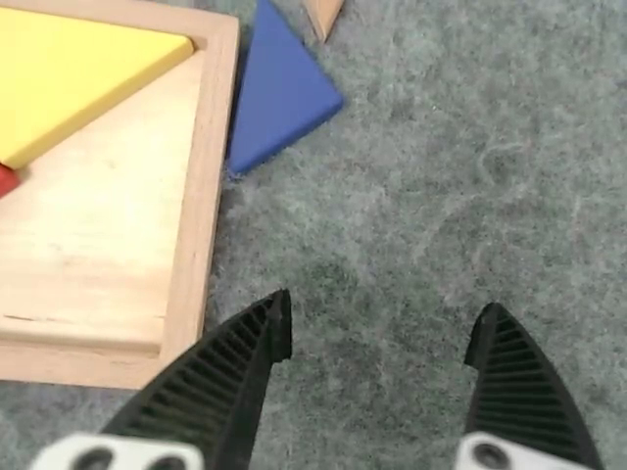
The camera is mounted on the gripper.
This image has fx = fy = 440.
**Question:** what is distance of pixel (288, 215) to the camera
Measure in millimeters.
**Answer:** approx. 153 mm

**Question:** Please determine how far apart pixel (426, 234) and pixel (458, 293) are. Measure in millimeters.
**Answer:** approx. 23 mm

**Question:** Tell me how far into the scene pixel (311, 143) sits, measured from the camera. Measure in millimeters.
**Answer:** approx. 157 mm

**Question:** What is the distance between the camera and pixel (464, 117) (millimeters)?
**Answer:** approx. 165 mm

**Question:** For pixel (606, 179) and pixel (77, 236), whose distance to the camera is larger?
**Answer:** pixel (606, 179)

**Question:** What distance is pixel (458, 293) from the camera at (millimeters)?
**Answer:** approx. 156 mm

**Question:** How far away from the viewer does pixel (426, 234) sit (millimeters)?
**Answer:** approx. 157 mm

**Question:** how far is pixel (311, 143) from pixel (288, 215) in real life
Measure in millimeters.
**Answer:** approx. 27 mm

